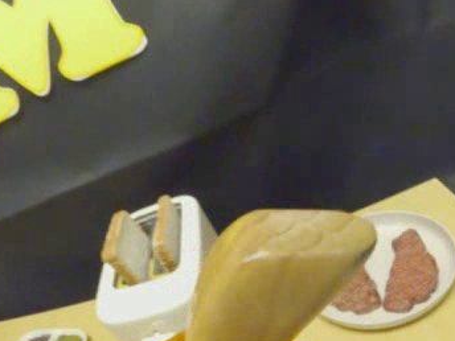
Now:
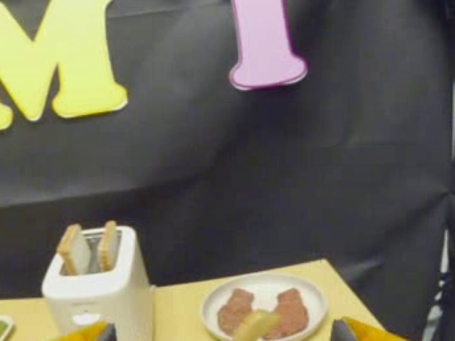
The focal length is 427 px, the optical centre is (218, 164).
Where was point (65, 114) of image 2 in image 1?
[78, 76]
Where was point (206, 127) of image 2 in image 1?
[254, 46]
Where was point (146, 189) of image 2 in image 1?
[204, 136]
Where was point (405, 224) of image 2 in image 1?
out of view
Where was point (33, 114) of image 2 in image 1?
[41, 87]
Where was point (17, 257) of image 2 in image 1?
[81, 248]
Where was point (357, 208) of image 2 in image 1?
out of view
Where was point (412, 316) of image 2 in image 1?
out of view
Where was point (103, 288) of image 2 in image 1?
[179, 297]
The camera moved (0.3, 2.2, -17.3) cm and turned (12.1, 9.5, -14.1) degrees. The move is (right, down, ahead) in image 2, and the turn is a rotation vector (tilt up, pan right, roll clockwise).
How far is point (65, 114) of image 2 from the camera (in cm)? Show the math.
Same point in image 1: (78, 76)
Lens distortion: too large to triangulate
Depth by eye ≈ 82.9 cm
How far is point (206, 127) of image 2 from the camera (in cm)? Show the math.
Same point in image 1: (254, 46)
Lens distortion: too large to triangulate
Depth by eye ≈ 87.1 cm
